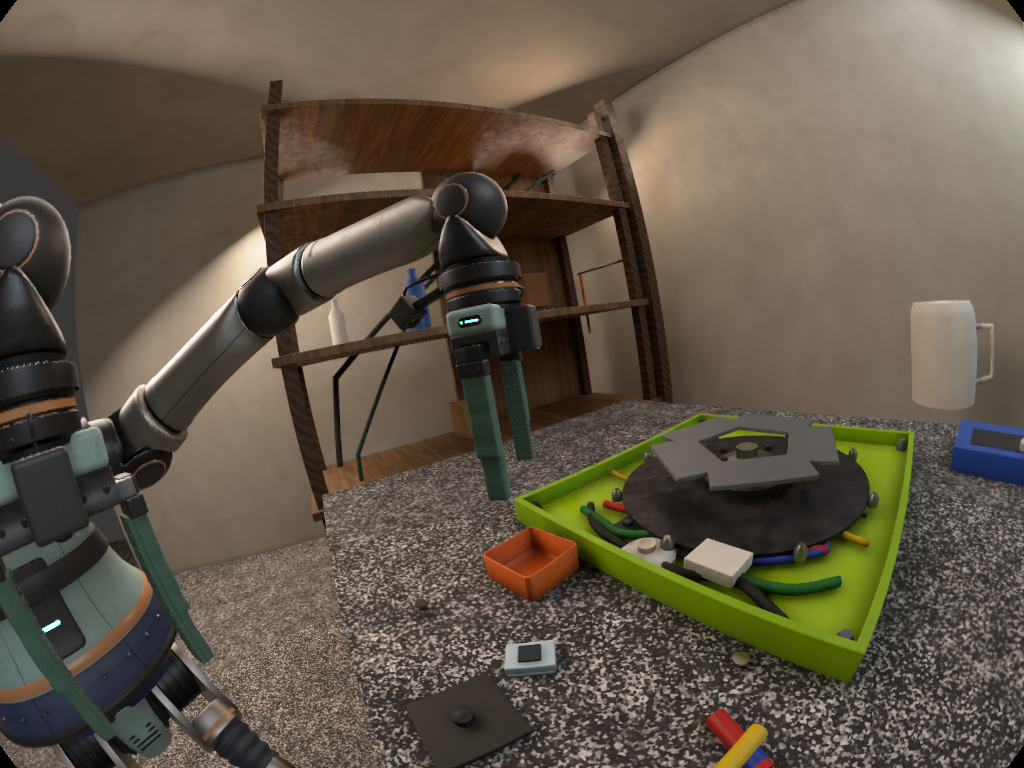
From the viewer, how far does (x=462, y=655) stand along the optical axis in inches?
15.43

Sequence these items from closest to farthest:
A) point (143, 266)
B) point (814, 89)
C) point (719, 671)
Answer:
point (719, 671)
point (814, 89)
point (143, 266)

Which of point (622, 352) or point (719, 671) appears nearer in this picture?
point (719, 671)

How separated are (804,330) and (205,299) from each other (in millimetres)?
3485

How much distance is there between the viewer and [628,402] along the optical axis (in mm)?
1628

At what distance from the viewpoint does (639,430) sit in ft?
3.944

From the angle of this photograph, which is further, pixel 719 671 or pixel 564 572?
pixel 564 572

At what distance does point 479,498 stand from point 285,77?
7.239 feet

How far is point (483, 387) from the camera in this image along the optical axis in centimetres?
26.8

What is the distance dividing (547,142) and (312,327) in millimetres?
1888

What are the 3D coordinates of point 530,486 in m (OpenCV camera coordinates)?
(0.046, 0.257, 0.923)

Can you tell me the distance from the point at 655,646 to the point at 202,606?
2.352 metres

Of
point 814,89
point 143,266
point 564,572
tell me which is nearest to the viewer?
point 564,572

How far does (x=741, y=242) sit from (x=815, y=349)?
70.7cm

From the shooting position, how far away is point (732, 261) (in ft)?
5.919

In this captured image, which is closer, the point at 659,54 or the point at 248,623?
the point at 248,623

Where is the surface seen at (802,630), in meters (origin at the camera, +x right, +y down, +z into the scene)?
(0.293, 0.248, 0.242)

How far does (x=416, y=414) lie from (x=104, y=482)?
8.281ft

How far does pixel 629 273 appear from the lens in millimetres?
2079

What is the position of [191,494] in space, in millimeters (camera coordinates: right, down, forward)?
(-2101, 724, 1773)

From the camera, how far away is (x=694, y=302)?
6.900 ft

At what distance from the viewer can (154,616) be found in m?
0.252

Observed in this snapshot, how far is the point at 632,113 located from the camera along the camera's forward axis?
2035 mm
